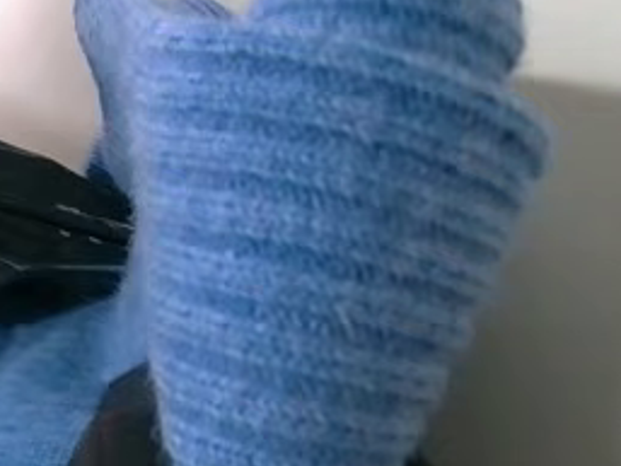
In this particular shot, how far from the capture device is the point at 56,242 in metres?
0.124

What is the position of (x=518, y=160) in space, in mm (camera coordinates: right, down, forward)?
(13, -5, 65)

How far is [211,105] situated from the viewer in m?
0.061

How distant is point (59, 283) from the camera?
12.4 cm

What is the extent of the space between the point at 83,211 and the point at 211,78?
0.071 metres

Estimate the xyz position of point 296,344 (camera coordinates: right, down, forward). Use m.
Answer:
(-0.001, 0.007, 0.058)

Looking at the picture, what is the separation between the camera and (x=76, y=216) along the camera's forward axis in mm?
127

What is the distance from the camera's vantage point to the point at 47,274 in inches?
4.83

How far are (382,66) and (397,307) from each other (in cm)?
1.5

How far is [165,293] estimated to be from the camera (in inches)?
2.49

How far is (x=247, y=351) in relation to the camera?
0.059 meters

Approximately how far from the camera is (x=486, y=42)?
6.5 centimetres

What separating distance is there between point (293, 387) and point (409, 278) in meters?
0.010

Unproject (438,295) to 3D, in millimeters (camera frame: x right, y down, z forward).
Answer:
(8, 4, 63)

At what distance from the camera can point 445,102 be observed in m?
0.061

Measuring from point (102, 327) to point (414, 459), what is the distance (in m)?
0.059
